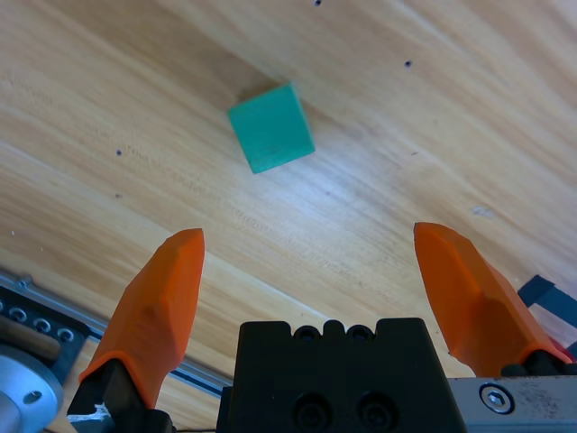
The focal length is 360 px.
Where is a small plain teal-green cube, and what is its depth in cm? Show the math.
Location: (269, 122)
Endpoints: (259, 96), (285, 162)
Size in the image = sqrt((285 - 259)**2 + (162 - 96)**2) = 71 px
Actual size ~ 4.0 cm
Depth = focal length * actual size / size in the image = 360 * 4.0 / 71 = 20.3 cm
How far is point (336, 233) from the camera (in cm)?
27.6
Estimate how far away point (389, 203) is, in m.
0.263
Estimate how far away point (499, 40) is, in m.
0.216
